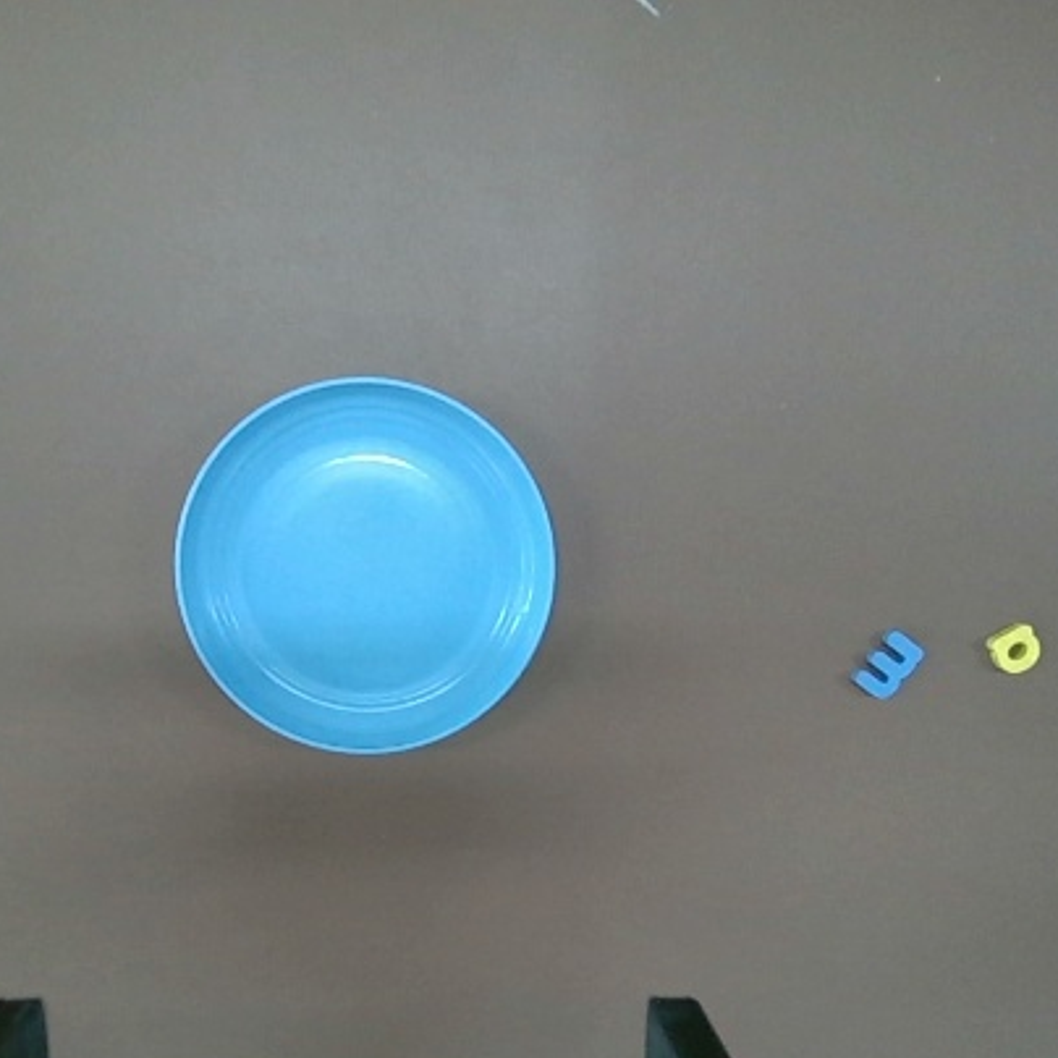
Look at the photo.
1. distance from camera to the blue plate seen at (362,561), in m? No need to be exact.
Somewhere near 0.55 m.
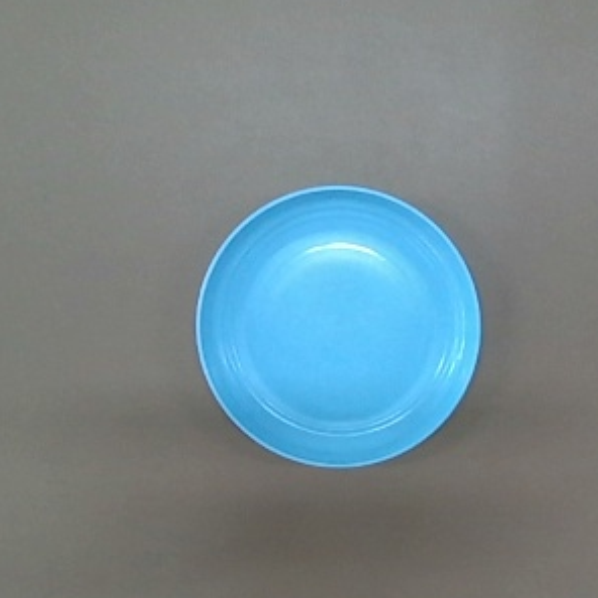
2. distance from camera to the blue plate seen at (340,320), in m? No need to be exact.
Somewhere near 0.56 m.
